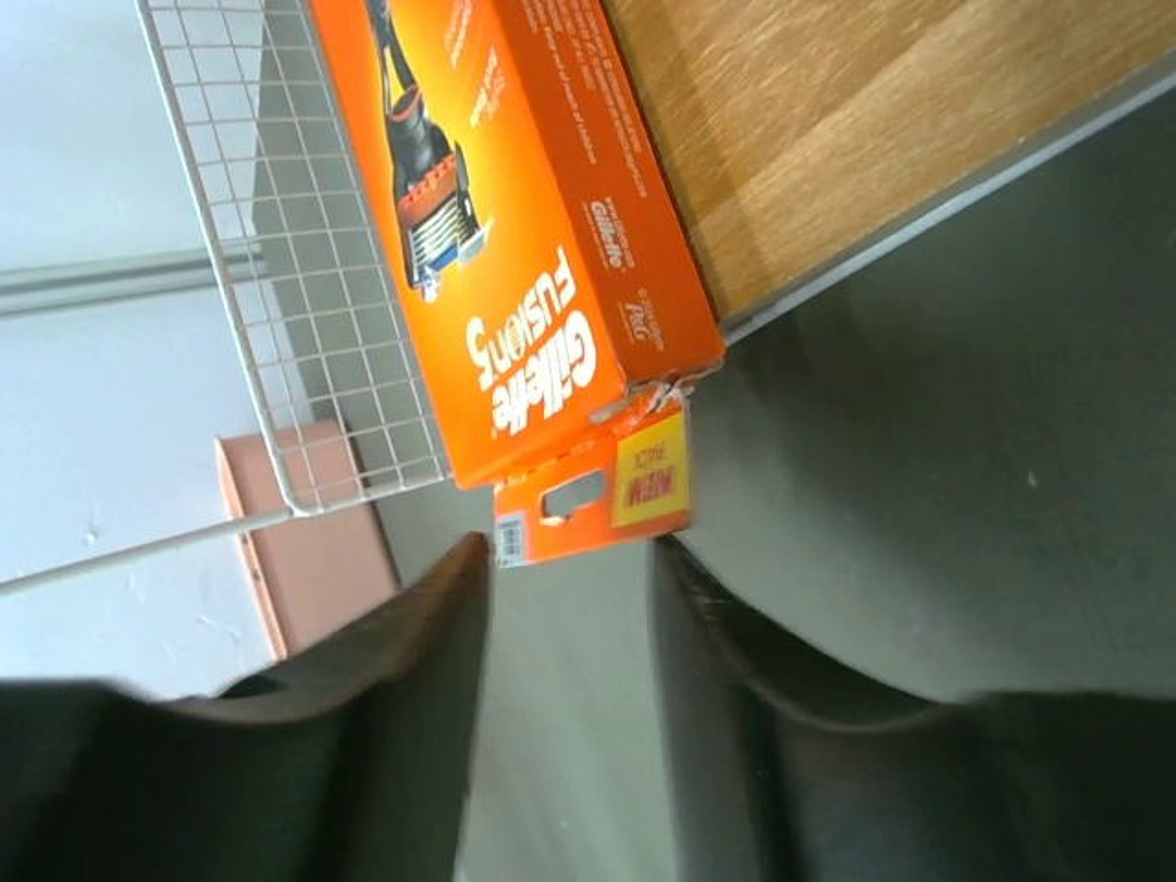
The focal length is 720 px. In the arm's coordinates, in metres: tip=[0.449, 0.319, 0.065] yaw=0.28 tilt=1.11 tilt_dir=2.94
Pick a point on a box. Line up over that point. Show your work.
Box: at (561, 316)
Going straight down, the gripper lands at: (598, 536)
Error right in the image: about -0.008 m
Error up in the image: about 0.046 m
Image right, in the arm's axes = (cos(yaw), sin(yaw)) = (cos(0.28), sin(0.28)) = (0.961, 0.276)
Image up, in the arm's axes = (-sin(yaw), cos(yaw)) = (-0.276, 0.961)
Move = error right * image right + error up * image up = -0.008 * (0.961, 0.276) + 0.046 * (-0.276, 0.961) = (-0.020, 0.042) m
Target = tip + move = (0.449, 0.319) + (-0.020, 0.042) = (0.429, 0.361) m
Distance to move = sqrt((-0.020)^2 + 0.042^2) = 0.047 m
Lined up to begin with (within 0.02 m)? 0.047 >= 0.02, so no
